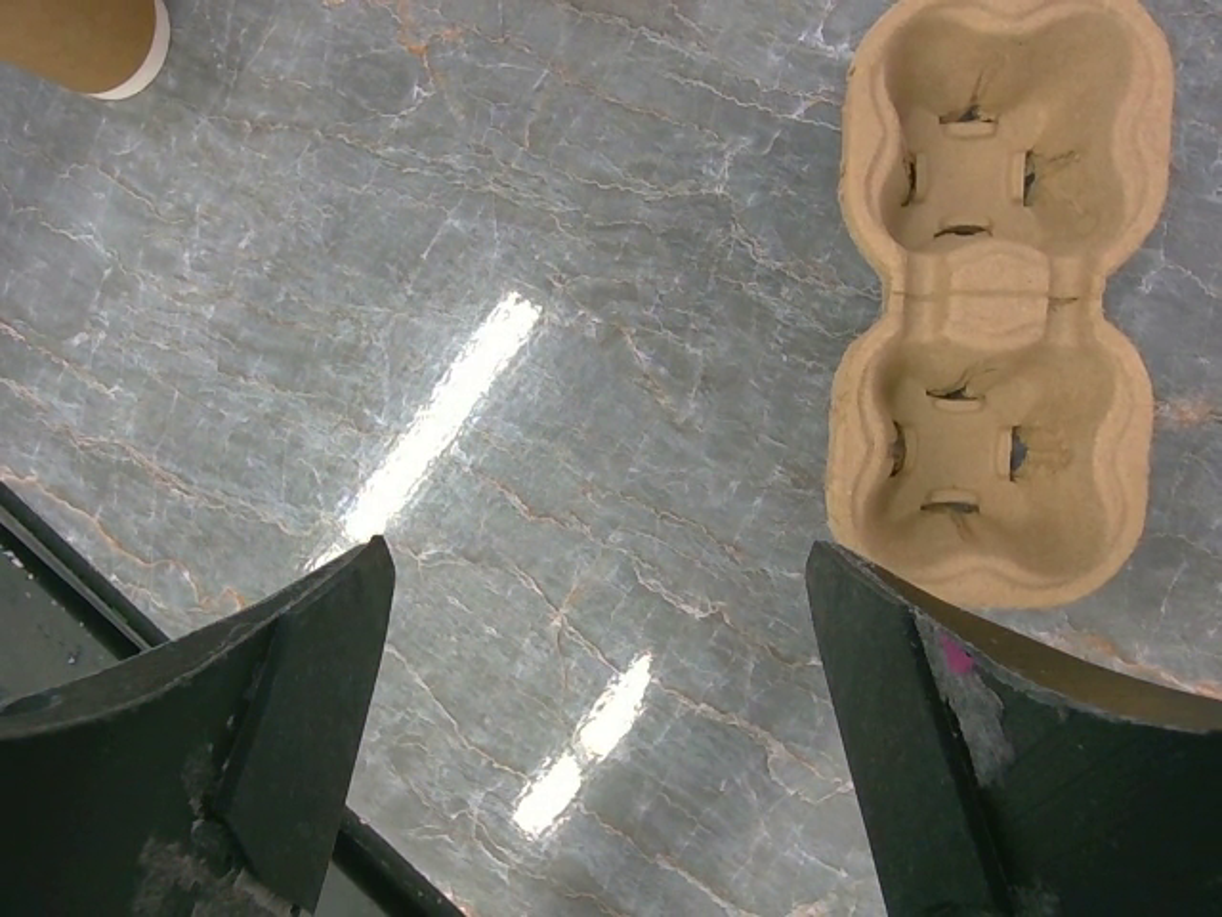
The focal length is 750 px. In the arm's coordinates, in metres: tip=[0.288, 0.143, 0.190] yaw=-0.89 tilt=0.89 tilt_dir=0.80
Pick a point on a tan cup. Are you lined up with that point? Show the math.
Tan cup: pixel (104, 48)
Going straight down, the gripper lands at: (660, 513)
Error right in the image ≈ -0.240 m
Error up in the image ≈ 0.204 m
Image right, in the arm's axes = (cos(yaw), sin(yaw)) = (cos(-0.89), sin(-0.89)) = (0.629, -0.777)
Image up, in the arm's axes = (-sin(yaw), cos(yaw)) = (0.777, 0.629)
Move = error right × image right + error up × image up = -0.240 × (0.629, -0.777) + 0.204 × (0.777, 0.629) = (0.008, 0.315) m
Goal = tip + move = (0.288, 0.143) + (0.008, 0.315) = (0.296, 0.458) m
Length of the move = √(0.008² + 0.315²) = 0.315 m
Lined up (within 0.02 m)? 0.315 ≥ 0.02, so no
